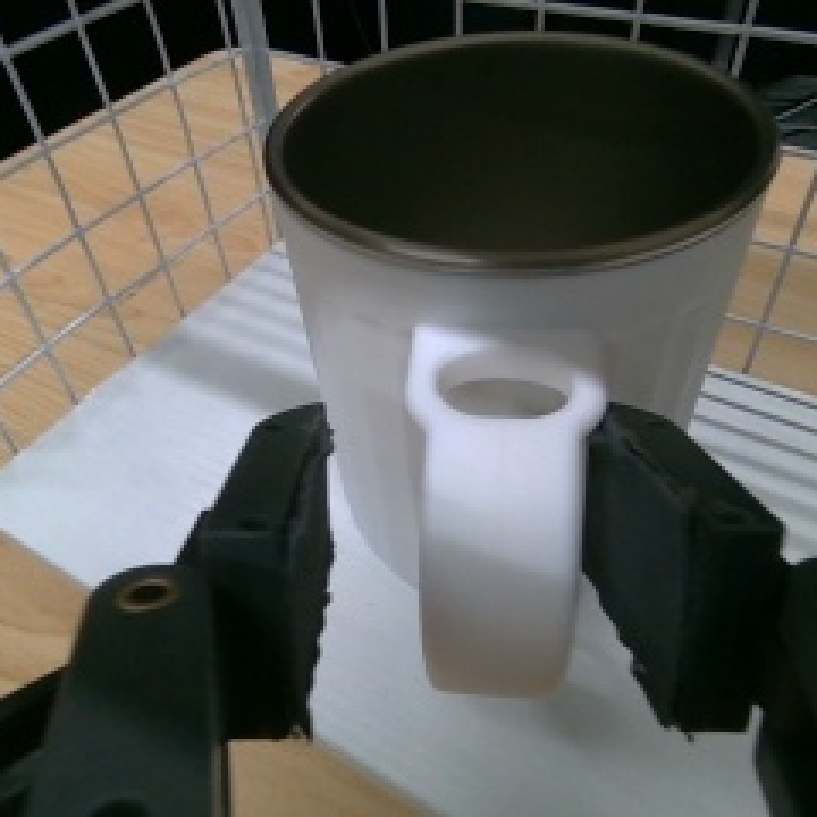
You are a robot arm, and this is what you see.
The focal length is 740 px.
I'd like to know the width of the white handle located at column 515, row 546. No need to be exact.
2 cm
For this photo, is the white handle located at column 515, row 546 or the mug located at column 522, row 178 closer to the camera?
the white handle
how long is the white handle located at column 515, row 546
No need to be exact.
4 cm
